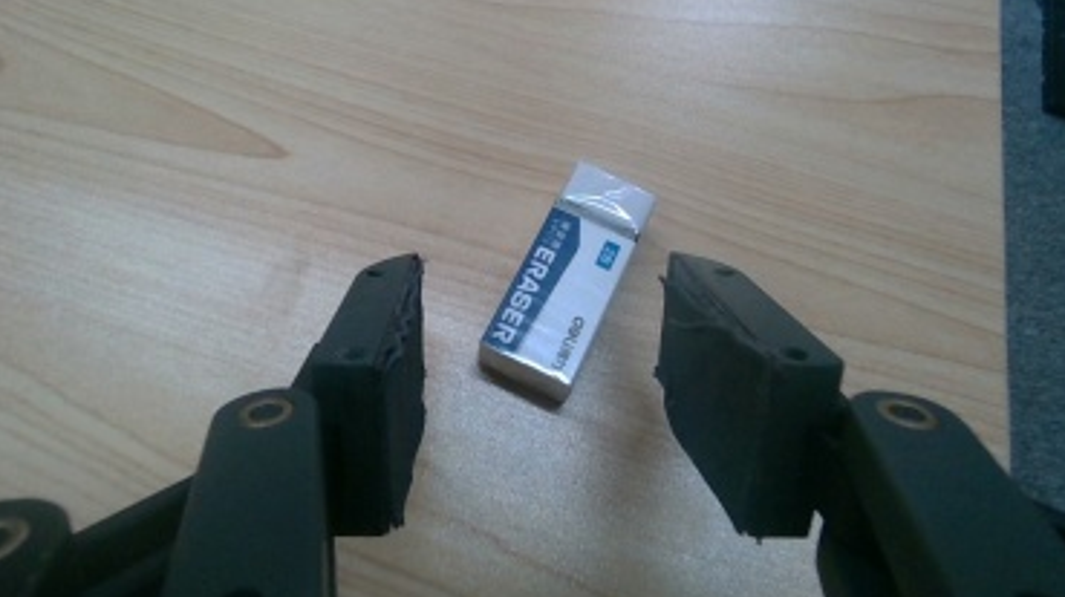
Q: What's the actual width across the small eraser at [546, 318] (mm)?
A: 16 millimeters.
Q: Camera distance of the small eraser at [546, 318] (mm)?
A: 109 millimeters.
Q: what length is the small eraser at [546, 318]
Answer in mm.
A: 43 millimeters.
